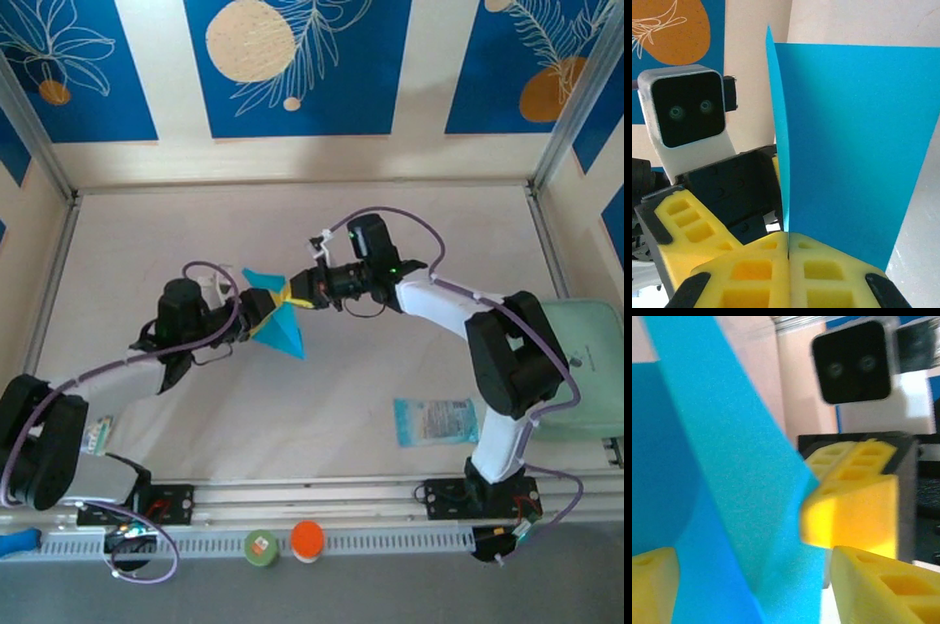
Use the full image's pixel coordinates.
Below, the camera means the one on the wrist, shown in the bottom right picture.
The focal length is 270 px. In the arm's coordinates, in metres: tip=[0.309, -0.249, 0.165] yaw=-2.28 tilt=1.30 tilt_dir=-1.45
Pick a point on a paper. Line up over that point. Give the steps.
Paper: pixel (735, 501)
Where the gripper would land: (753, 560)
Error right in the image ≈ -0.024 m
Error up in the image ≈ 0.017 m
Image right, in the arm's axes = (cos(yaw), sin(yaw)) = (cos(-2.28), sin(-2.28)) = (-0.651, -0.759)
Image up, in the arm's axes = (-sin(yaw), cos(yaw)) = (0.759, -0.651)
Move = error right * image right + error up * image up = -0.024 * (-0.651, -0.759) + 0.017 * (0.759, -0.651) = (0.029, 0.007) m
Goal = tip + move = (0.309, -0.249) + (0.029, 0.007) = (0.338, -0.242) m
Distance to move = sqrt(0.029^2 + 0.007^2) = 0.030 m
Lined up already (within 0.02 m)? 0.030 >= 0.02, so no
